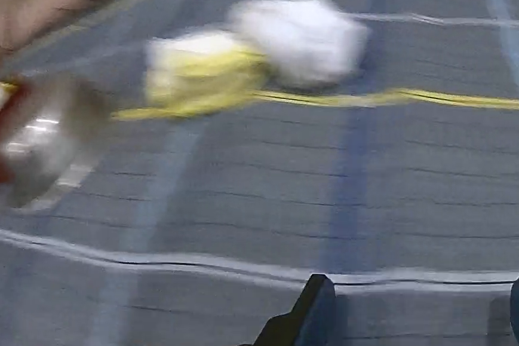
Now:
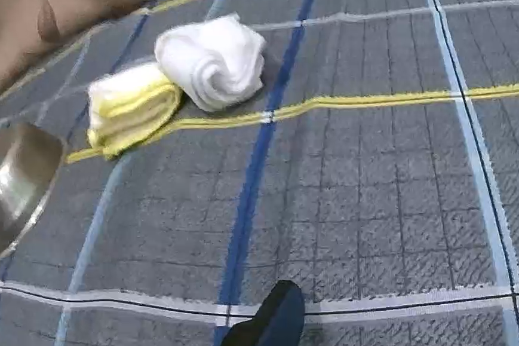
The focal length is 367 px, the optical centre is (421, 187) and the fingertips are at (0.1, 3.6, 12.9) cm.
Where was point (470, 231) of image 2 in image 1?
out of view
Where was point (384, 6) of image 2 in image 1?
[459, 13]
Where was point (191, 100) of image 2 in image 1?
[278, 74]
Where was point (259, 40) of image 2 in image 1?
[361, 27]
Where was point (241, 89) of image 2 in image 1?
[337, 71]
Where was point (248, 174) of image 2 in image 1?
[342, 151]
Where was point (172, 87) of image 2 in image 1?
[260, 59]
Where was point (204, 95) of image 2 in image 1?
[297, 71]
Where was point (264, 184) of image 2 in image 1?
[361, 163]
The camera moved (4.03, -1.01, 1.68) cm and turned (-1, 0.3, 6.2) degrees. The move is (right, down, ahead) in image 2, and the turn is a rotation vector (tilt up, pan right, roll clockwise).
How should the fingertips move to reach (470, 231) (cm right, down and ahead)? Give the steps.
Same point in image 1: out of view, so can't triangulate
Depth by eye ≈ 13.8 cm
Right of the camera = (x − centre x) × depth / focal length = (470 − 421) × 13.8 / 367 = 1.8 cm
Down from the camera = (y − centre y) × depth / focal length = (231 − 187) × 13.8 / 367 = 1.7 cm
Offset = (right, down, depth) − fingertips = (1.8, 1.7, 13.8) − (0.1, 3.6, 12.9) = (1.7, -1.9, 0.9) cm
Would closing now pinch that exact spot? maybe
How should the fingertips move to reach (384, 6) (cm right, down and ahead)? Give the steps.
Same point in image 1: (459, 13)
Lens distortion: too large to triangulate
Depth by eye ≈ 25.8 cm
Right of the camera ≈ -2.9 cm
Down from the camera ≈ -14.0 cm
Offset = (right, down, depth) − fingertips = (-2.9, -14.0, 25.8) − (0.1, 3.6, 12.9) = (-3.0, -17.6, 12.9) cm
Would closing now pinch that exact spot? no
